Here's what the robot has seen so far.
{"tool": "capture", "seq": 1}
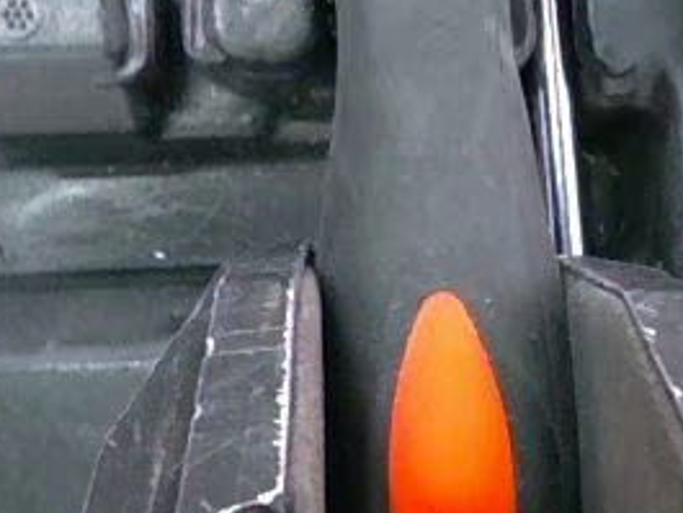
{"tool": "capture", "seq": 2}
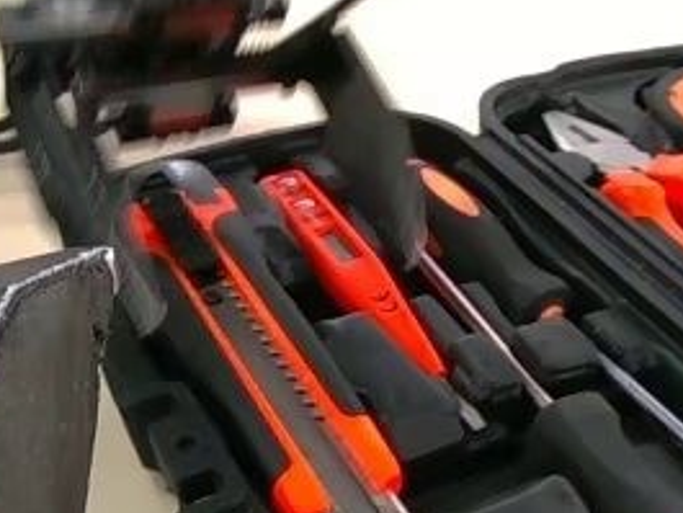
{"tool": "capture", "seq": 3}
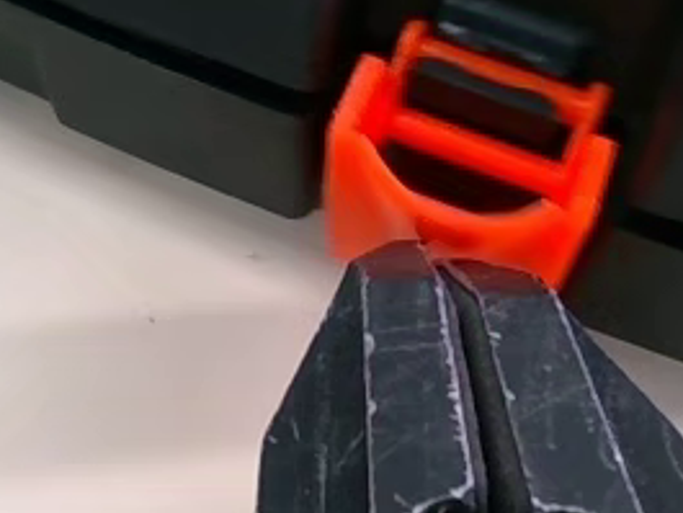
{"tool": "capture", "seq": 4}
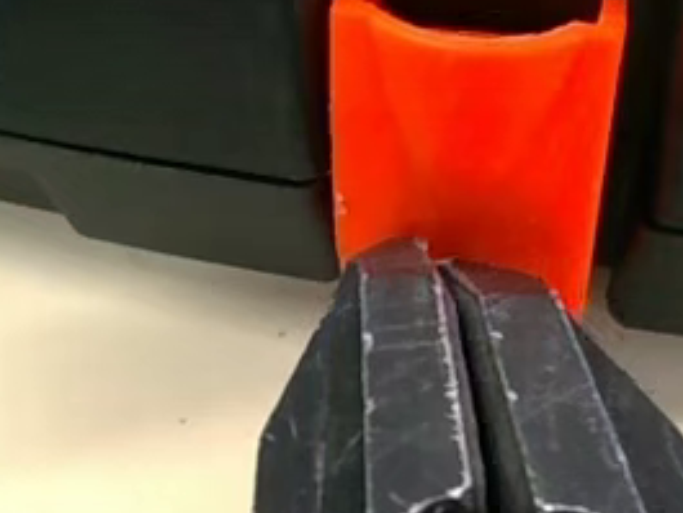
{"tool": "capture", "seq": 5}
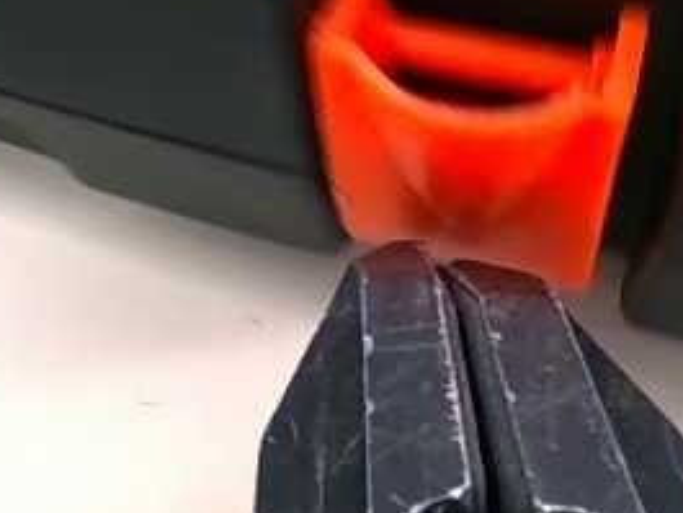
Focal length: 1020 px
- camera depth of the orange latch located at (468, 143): 3.2 inches.
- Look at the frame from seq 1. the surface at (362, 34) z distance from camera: 3.3 inches.
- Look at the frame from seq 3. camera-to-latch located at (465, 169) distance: 4.0 inches.
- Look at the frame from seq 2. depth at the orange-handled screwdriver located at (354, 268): 11.3 inches.
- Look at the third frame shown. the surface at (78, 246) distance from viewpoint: 5.2 inches.
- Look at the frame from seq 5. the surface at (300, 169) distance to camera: 4.1 inches.
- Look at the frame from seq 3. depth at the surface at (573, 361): 2.9 inches.
